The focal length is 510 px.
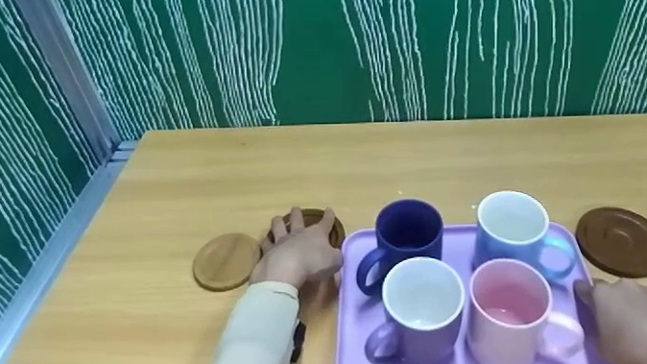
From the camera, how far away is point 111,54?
0.857 meters

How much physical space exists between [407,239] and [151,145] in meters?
0.540

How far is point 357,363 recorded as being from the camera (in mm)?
574

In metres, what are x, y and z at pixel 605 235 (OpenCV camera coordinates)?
(0.371, 0.071, 0.645)

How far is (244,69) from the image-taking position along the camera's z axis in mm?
855

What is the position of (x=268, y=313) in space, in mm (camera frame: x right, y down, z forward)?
(-51, 124, 510)

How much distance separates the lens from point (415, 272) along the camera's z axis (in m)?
0.527

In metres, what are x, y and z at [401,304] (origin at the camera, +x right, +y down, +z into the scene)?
(0.078, 0.120, 0.512)

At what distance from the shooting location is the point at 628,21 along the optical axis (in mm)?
724

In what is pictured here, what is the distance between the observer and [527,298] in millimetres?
537

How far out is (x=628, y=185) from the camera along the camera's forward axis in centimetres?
70.5

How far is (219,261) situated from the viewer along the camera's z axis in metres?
0.709

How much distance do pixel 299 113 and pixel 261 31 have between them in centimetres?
17.1

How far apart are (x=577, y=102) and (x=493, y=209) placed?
1.288ft

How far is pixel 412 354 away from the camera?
536 mm
